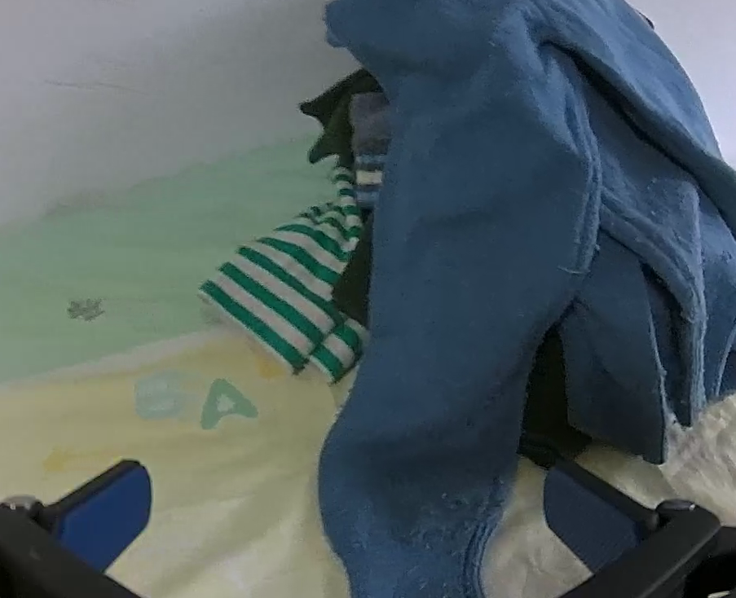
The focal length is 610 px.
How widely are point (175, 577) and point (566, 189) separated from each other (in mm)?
287

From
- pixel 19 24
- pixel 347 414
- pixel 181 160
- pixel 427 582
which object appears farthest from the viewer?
pixel 181 160

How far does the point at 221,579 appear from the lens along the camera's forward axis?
0.290 metres

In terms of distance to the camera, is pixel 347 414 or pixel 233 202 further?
pixel 233 202

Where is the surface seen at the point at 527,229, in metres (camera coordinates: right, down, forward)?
(0.081, -0.036, 0.302)

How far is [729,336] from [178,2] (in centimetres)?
49.3

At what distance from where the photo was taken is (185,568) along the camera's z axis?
296mm

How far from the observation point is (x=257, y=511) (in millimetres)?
320

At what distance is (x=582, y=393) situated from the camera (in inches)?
12.33

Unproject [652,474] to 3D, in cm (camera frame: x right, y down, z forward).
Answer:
(16.0, 9.7, 30.5)

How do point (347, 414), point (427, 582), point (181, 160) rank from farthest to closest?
point (181, 160)
point (347, 414)
point (427, 582)

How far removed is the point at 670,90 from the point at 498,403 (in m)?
0.230

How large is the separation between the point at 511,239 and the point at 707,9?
1.678ft

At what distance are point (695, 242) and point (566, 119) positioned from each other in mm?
94

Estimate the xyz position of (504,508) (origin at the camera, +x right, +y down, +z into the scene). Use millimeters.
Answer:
(73, 111, 304)

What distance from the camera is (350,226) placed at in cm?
42.6

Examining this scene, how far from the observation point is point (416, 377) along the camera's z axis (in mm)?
336

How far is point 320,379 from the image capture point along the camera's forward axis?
38.4 cm

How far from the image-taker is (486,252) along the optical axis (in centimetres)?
31.7

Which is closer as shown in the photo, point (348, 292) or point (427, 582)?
point (427, 582)

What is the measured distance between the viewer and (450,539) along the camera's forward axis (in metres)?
0.287

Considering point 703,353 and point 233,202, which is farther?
point 233,202

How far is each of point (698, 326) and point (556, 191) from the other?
0.102 metres
